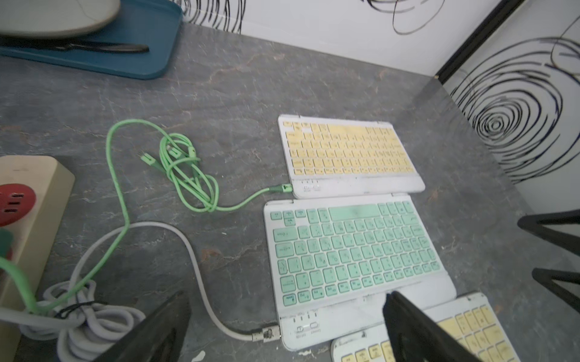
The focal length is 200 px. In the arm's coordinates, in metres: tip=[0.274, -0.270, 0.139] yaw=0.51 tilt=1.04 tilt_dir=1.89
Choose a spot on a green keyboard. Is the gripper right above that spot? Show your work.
Green keyboard: pixel (345, 249)
Going straight down, the gripper lands at: (247, 306)
Offset right in the picture ≈ 0.116 m
Offset up in the picture ≈ 0.059 m
Picture right, in the arm's axes = (cos(yaw), sin(yaw)) = (cos(0.51), sin(0.51)) = (0.873, 0.488)
Picture up, in the arm's axes = (-sin(yaw), cos(yaw)) = (-0.488, 0.873)
Move = offset right * picture right + offset up * picture up = 0.116 * (0.873, 0.488) + 0.059 * (-0.488, 0.873) = (0.072, 0.108) m
New position = tip + move = (0.274, -0.270) + (0.072, 0.108) = (0.346, -0.162) m
Distance to move = sqrt(0.072^2 + 0.108^2) = 0.130 m
Lined up (within 0.02 m)? 0.130 >= 0.02, so no
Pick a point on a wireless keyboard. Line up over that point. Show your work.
Wireless keyboard: pixel (345, 157)
Going straight down, the gripper lands at: (247, 306)
Offset right in the picture ≈ 0.139 m
Offset up in the picture ≈ 0.199 m
Picture right, in the arm's axes = (cos(yaw), sin(yaw)) = (cos(0.51), sin(0.51)) = (0.873, 0.488)
Picture up, in the arm's axes = (-sin(yaw), cos(yaw)) = (-0.488, 0.873)
Move = offset right * picture right + offset up * picture up = 0.139 * (0.873, 0.488) + 0.199 * (-0.488, 0.873) = (0.024, 0.242) m
New position = tip + move = (0.274, -0.270) + (0.024, 0.242) = (0.298, -0.028) m
Distance to move = sqrt(0.024^2 + 0.242^2) = 0.243 m
Lined up already (within 0.02 m)? 0.243 >= 0.02, so no
